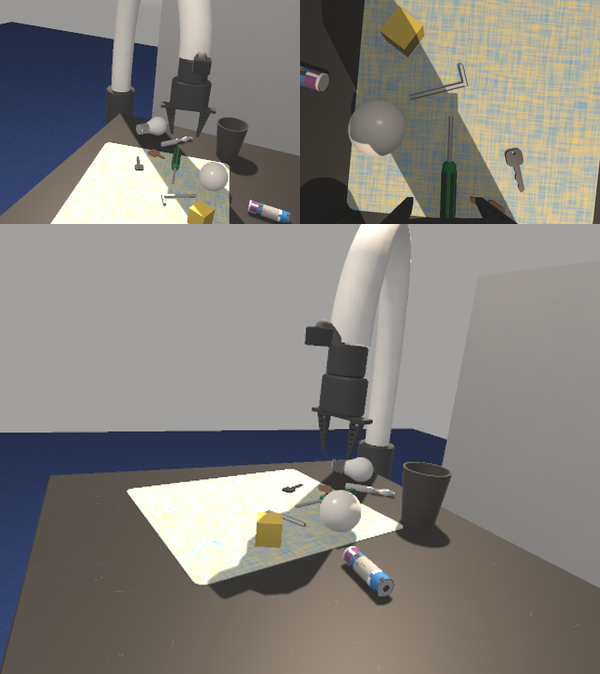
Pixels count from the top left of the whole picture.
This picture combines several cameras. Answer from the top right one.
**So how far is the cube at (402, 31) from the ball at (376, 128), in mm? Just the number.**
101

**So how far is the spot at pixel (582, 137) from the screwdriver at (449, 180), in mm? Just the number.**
164

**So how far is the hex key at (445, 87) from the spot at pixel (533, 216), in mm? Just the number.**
183

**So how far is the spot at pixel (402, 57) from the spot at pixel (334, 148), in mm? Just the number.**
134

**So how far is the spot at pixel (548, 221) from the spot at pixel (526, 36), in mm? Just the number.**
218

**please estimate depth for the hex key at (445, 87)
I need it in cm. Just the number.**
23.4

